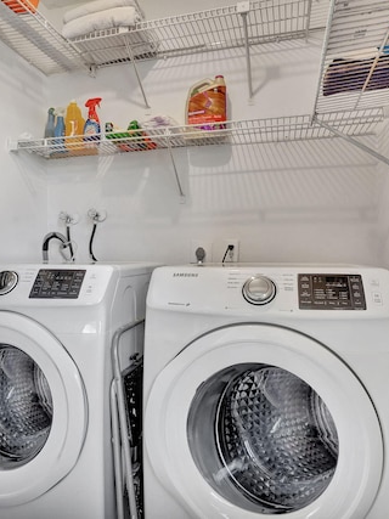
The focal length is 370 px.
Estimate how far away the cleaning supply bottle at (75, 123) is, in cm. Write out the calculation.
Opposite edges: (74, 101), (74, 151)
Physical size ≈ 27.0 cm
Apparent size = 151 − 101 = 50 px
Depth = focal length × physical size ÷ apparent size = 370 × 27.0 ÷ 50 = 199.8 cm
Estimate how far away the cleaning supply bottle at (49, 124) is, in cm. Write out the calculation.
Opposite edges: (50, 107), (49, 138)
Physical size ≈ 16.6 cm
Apparent size = √((50 − 49)² + (138 − 107)²) = 31 px
Depth = focal length × physical size ÷ apparent size = 370 × 16.6 ÷ 31 = 198.1 cm
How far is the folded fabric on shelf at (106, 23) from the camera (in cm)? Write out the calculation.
Opposite edges: (61, 30), (138, 13)
Physical size ≈ 35.0 cm
Apparent size = √((138 − 61)² + (30 − 13)²) = 79 px
Depth = focal length × physical size ÷ apparent size = 370 × 35.0 ÷ 79 = 163.9 cm
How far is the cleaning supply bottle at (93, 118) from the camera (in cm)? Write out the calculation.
Opposite edges: (92, 97), (92, 145)
Physical size ≈ 24.5 cm
Apparent size = 145 − 97 = 48 px
Depth = focal length × physical size ÷ apparent size = 370 × 24.5 ÷ 48 = 188.9 cm
